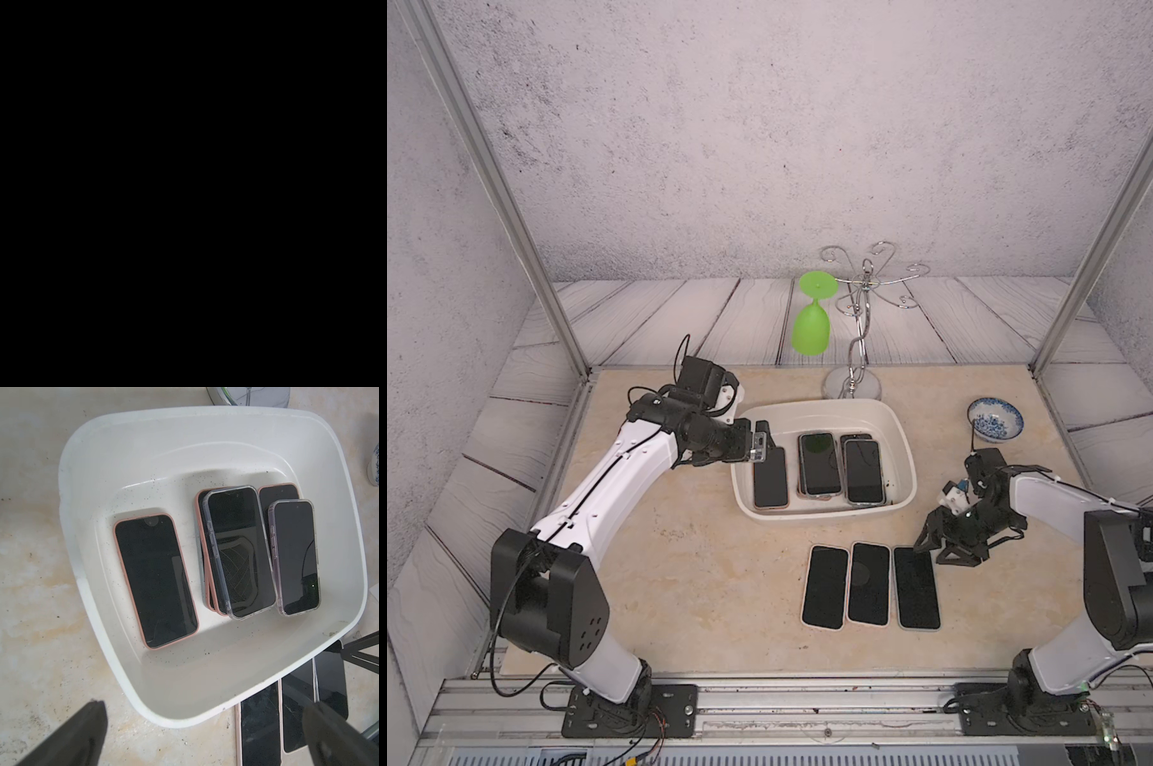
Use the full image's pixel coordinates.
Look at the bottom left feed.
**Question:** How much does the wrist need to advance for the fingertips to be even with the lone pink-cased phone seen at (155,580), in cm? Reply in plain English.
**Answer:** Along the gripper's pointing direction, the lone pink-cased phone seen at (155,580) lies ahead of the fingertips by 16.8 cm.

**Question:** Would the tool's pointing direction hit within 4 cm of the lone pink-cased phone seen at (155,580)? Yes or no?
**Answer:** no

